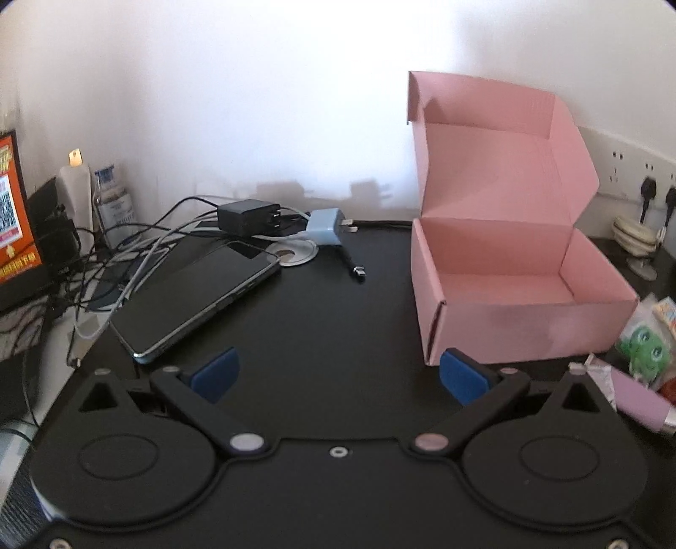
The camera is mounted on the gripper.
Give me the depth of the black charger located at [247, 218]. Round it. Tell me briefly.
That's 34 cm.
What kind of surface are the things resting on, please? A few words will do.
A black desk
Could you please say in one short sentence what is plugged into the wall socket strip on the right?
Black plugs are plugged into the wall socket strip.
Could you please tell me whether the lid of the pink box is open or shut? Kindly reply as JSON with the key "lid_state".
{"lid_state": "open"}
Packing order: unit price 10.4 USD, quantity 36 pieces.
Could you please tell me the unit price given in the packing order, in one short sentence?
The unit price is 10.4 USD.
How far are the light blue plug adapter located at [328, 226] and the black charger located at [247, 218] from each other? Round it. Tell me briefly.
Best guess: 10 cm.
